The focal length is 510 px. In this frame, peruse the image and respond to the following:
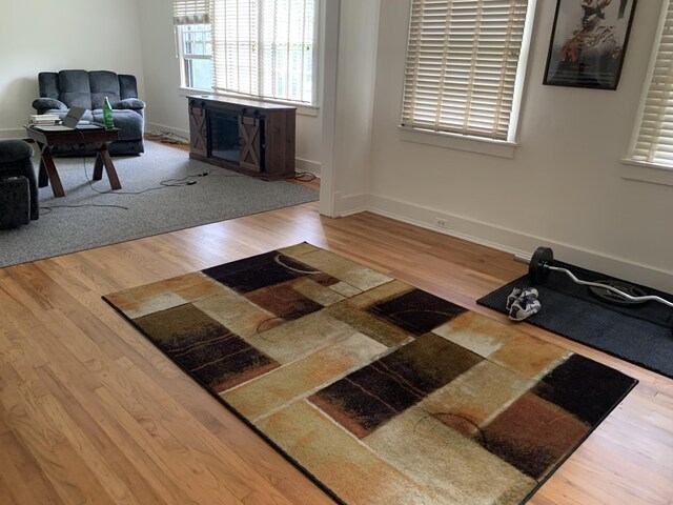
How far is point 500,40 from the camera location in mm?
3553

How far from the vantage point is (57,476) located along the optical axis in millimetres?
1673

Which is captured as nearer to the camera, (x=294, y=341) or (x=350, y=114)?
(x=294, y=341)

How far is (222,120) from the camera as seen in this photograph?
20.2 feet

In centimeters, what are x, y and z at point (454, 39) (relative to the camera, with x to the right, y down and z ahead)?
(88, -158, 379)

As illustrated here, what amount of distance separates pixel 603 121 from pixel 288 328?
2.36 metres

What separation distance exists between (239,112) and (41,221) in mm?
2473

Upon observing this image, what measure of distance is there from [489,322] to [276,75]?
4.31m

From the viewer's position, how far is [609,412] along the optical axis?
2.12 meters

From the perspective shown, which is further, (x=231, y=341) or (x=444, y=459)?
(x=231, y=341)

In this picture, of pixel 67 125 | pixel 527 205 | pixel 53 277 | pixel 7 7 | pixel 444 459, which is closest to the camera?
pixel 444 459

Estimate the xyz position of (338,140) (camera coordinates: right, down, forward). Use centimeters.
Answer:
(1, -93, 423)

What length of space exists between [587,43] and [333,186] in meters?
2.12

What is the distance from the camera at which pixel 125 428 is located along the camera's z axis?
190cm

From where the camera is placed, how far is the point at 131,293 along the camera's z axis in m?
2.91

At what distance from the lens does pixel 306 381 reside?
2199mm

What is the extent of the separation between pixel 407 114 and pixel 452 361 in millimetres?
2460

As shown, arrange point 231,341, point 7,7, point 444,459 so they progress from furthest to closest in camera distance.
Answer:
point 7,7
point 231,341
point 444,459

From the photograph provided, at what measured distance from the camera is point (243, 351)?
239cm

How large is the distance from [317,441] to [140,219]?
9.58 feet

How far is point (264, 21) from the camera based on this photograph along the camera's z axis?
5.90m

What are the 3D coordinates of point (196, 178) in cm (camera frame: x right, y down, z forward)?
(-152, -80, 553)

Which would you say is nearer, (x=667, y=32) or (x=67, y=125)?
(x=667, y=32)
